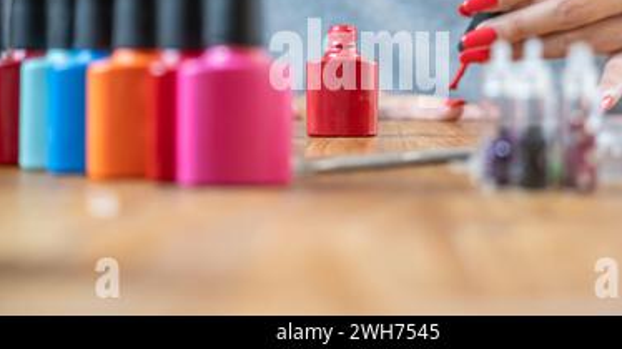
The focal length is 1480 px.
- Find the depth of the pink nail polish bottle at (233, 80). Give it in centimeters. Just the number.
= 40.9
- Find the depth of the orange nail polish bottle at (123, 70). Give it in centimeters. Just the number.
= 43.4
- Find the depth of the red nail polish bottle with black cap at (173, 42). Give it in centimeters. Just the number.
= 43.2
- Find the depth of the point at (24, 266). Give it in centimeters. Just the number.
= 34.3
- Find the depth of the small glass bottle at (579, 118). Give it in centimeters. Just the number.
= 43.2
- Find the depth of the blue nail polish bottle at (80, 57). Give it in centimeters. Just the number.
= 45.8
